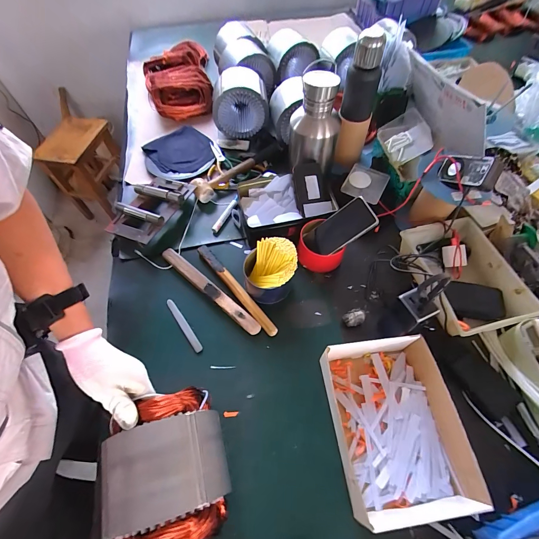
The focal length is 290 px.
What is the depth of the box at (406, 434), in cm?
46.6
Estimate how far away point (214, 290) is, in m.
0.61
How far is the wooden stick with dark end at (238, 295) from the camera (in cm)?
61.8
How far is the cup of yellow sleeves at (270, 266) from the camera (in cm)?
59.4
